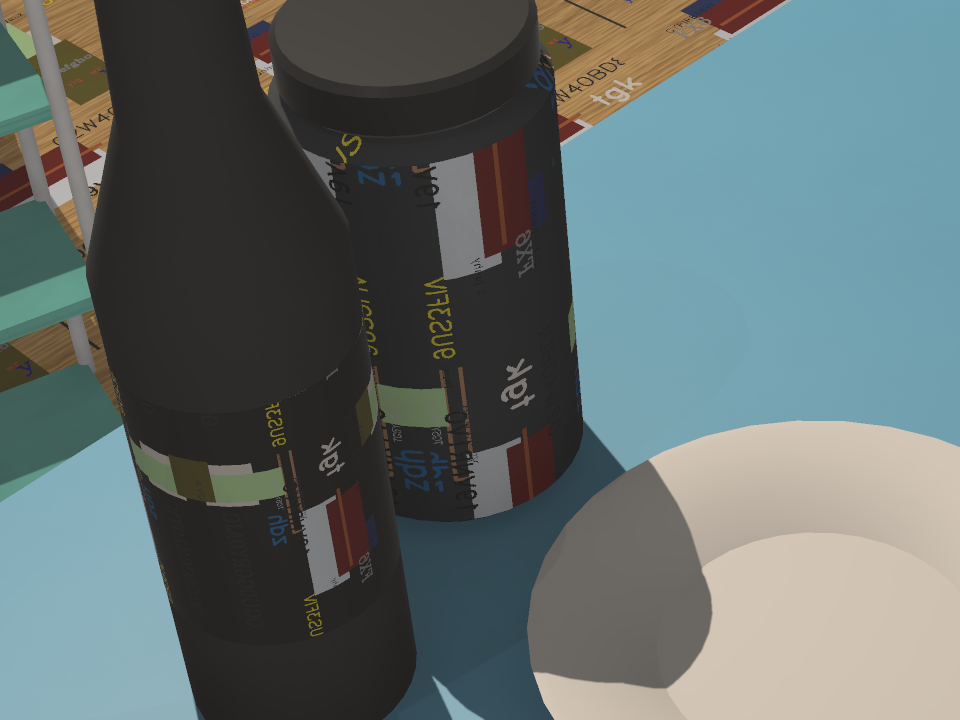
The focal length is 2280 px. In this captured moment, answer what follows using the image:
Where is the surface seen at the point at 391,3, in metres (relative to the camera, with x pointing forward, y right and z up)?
(0.573, -0.022, 0.090)

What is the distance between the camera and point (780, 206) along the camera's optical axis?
0.736m

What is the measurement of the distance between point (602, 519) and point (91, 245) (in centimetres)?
17.4

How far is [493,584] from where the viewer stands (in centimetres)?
61.8

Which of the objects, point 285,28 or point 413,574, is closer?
point 285,28

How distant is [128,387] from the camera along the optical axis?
1.683ft

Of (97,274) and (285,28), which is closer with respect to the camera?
(97,274)

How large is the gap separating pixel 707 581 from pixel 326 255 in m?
0.164

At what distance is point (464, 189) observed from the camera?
560 millimetres

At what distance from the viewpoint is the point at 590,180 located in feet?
2.483

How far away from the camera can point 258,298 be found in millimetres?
490

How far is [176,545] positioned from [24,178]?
1.903m

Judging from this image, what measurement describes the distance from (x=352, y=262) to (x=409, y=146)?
0.051 m

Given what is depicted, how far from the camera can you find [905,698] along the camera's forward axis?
0.569 metres

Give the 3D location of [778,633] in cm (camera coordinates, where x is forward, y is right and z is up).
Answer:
(58.9, 7.7, -7.1)

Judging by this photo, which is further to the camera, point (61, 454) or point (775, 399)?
point (61, 454)

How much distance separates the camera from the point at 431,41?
0.558 meters
